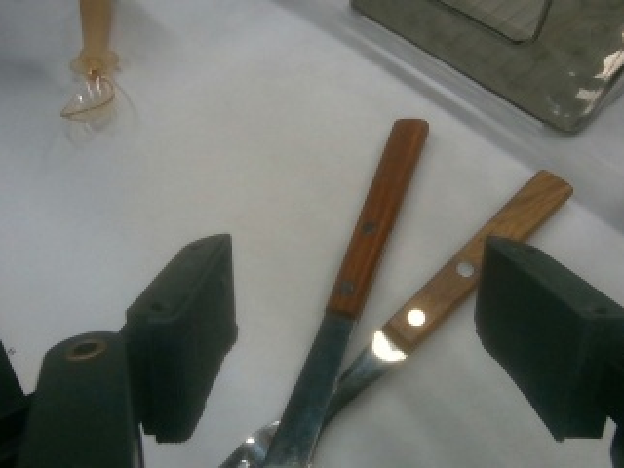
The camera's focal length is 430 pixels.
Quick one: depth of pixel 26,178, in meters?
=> 0.215 meters.
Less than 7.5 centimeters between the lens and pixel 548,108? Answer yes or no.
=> No.
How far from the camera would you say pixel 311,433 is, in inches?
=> 5.4 inches.
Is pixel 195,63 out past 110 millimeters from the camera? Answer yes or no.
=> Yes.
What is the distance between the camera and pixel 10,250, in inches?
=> 7.7 inches.
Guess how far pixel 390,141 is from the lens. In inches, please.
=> 7.5 inches.
